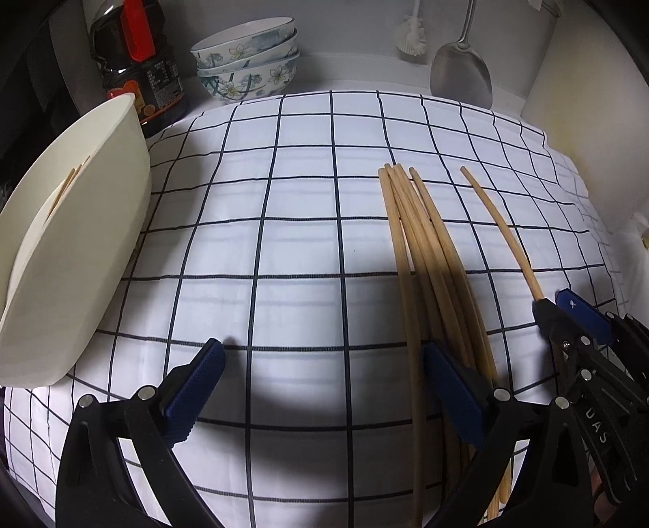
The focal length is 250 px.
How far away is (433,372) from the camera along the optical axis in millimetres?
99

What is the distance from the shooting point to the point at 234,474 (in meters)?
0.08

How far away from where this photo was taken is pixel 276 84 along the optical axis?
205 millimetres

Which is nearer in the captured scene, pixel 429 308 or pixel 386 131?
pixel 429 308

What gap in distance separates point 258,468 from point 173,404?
0.06 m

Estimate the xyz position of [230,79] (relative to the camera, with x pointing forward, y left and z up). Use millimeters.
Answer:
(179, 93, 189)

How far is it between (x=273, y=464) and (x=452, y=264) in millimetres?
144

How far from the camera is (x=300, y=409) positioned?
0.10 m

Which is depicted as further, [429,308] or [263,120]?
[263,120]

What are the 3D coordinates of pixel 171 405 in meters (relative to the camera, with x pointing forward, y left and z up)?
(0.061, 0.049, -0.043)

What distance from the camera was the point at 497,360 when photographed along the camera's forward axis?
4.31 inches

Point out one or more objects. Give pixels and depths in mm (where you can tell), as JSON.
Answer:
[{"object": "bowls", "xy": [248, 61]}, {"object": "cream tub", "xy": [81, 260]}, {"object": "chopsticks", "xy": [422, 260], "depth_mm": 136}, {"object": "white cloth", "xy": [284, 244], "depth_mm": 143}]

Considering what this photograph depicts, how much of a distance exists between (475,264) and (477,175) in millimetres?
99

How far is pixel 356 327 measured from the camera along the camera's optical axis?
0.12 m

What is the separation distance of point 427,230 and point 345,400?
0.356 feet

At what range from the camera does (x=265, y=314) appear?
12.4 cm

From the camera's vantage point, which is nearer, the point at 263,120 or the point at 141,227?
the point at 141,227

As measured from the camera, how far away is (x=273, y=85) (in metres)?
0.20
